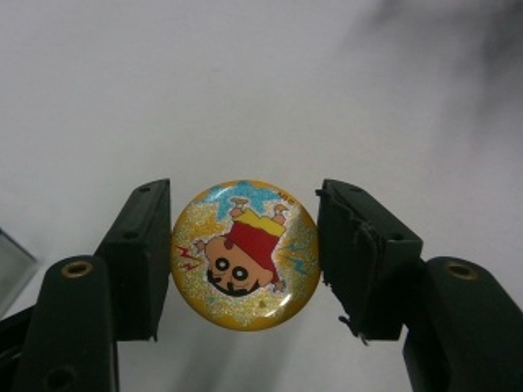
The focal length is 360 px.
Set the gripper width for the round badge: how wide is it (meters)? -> roughly 0.037 m
